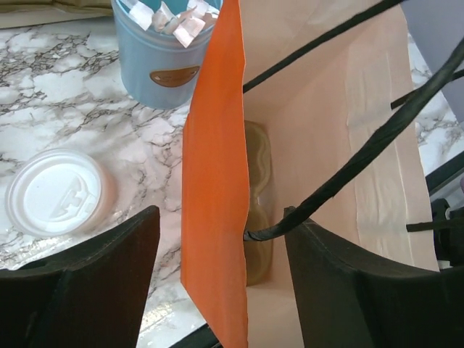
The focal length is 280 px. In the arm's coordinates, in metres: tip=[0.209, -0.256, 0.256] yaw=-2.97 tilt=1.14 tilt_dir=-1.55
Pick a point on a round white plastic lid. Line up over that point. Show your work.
Round white plastic lid: at (54, 195)
Going straight down, the gripper lands at: (174, 234)
Error right in the picture ≈ -0.133 m
Error up in the picture ≈ 0.036 m
Picture right, in the arm's axes = (cos(yaw), sin(yaw)) = (cos(-2.97), sin(-2.97)) = (-0.985, -0.171)
Picture up, in the arm's axes = (-sin(yaw), cos(yaw)) = (0.171, -0.985)
Move = error right × picture right + error up × picture up = -0.133 × (-0.985, -0.171) + 0.036 × (0.171, -0.985) = (0.137, -0.013) m
Target = tip + move = (0.209, -0.256) + (0.137, -0.013) = (0.346, -0.269) m
Length of the move = √(0.137² + (-0.013)²) = 0.138 m
Lined up before the move (within 0.02 m)? 0.138 ≥ 0.02, so no
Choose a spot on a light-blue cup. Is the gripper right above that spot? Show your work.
Light-blue cup: at (160, 70)
Going straight down, the gripper lands at: (174, 234)
Error right in the picture ≈ -0.033 m
Error up in the picture ≈ 0.167 m
Picture right, in the arm's axes = (cos(yaw), sin(yaw)) = (cos(-2.97), sin(-2.97)) = (-0.985, -0.171)
Picture up, in the arm's axes = (-sin(yaw), cos(yaw)) = (0.171, -0.985)
Move = error right × picture right + error up × picture up = -0.033 × (-0.985, -0.171) + 0.167 × (0.171, -0.985) = (0.061, -0.159) m
Target = tip + move = (0.209, -0.256) + (0.061, -0.159) = (0.270, -0.415) m
Length of the move = √(0.061² + (-0.159)²) = 0.170 m
Lined up (within 0.02 m)? 0.170 ≥ 0.02, so no
